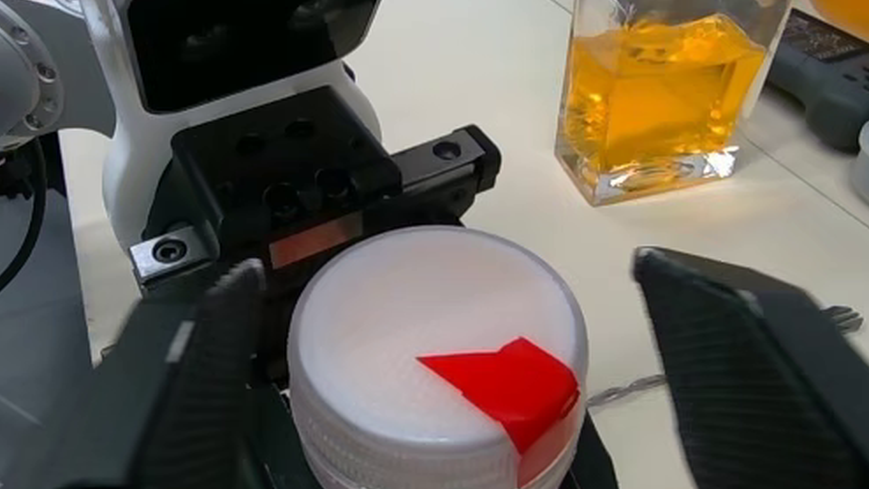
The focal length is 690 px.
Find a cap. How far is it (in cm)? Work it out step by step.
Position in the image: (435, 356)
Edge pixels: (291, 384), (584, 384)
Size in the image = 584 - 291 = 293 px
Actual size: about 3.4 cm
Distance = focal length * actual size / size in the image = 690 * 3.4 / 293 = 8.0 cm
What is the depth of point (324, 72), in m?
0.134
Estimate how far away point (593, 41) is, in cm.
34.4
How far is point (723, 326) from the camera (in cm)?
8.0
